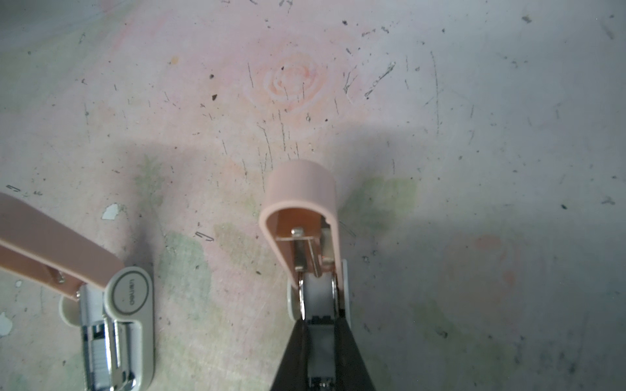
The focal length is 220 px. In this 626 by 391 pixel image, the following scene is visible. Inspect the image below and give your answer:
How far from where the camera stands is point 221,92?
0.15m

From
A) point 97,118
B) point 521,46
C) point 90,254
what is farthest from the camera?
point 97,118

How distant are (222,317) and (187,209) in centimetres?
6.4

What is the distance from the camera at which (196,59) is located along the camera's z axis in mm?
153

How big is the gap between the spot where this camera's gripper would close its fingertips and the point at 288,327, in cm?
3.0

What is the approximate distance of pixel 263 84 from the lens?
0.471ft

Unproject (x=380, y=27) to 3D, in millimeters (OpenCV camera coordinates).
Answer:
(40, -106, 140)

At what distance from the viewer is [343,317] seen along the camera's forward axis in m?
0.10

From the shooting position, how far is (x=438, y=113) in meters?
0.13

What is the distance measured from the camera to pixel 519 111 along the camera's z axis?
0.12m

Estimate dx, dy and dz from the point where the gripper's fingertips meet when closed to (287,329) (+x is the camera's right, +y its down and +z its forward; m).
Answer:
(-0.016, 0.012, 0.024)

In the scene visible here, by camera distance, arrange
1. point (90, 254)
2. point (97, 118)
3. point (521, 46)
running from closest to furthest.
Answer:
point (90, 254), point (521, 46), point (97, 118)

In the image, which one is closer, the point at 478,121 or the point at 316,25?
the point at 478,121

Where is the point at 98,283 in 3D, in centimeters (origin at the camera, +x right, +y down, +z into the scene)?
(-10.5, 3.5, 10.5)

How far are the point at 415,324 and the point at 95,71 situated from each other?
263 mm

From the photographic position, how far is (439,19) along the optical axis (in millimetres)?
136

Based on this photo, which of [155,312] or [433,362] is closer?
[433,362]

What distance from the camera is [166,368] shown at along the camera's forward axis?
0.12 meters

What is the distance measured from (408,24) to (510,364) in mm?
184

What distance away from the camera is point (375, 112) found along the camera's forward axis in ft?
0.43

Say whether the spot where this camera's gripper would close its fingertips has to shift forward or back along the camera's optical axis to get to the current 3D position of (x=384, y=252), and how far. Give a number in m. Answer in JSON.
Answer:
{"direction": "forward", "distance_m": 0.024}

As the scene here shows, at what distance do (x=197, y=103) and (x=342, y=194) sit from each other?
0.11m

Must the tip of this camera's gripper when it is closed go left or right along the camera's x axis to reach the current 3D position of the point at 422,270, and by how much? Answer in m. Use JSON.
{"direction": "right", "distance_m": 0.055}

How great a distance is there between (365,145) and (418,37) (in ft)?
0.24

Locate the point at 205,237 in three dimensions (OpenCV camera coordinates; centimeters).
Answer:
(-6.7, 1.9, 13.2)

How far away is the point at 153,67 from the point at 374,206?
0.581ft

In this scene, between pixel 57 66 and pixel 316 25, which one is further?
pixel 57 66
